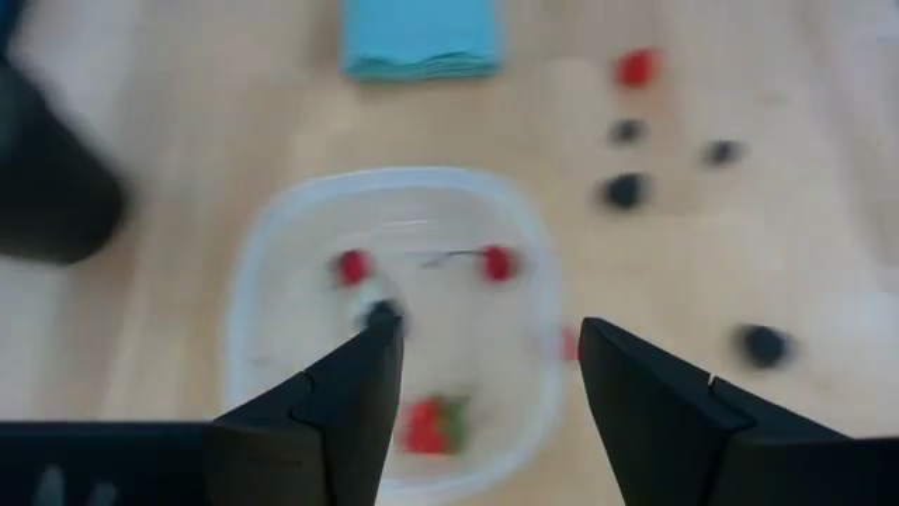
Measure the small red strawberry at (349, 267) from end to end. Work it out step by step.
Real span ≈ 2.0 cm
Edges: (337, 272), (370, 261)
Apparent span = √((370 − 337)² + (272 − 261)²) = 35 px
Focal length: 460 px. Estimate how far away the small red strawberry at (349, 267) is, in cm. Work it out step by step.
Distance from the camera = focal length × real span / apparent span = 460 × 2.0 / 35 = 26.3 cm
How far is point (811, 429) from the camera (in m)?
0.059
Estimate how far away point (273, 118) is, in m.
0.328
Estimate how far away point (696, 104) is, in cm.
31.5
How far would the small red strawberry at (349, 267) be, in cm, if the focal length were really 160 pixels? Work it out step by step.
Distance from the camera = focal length × real span / apparent span = 160 × 2.0 / 35 = 9.1 cm
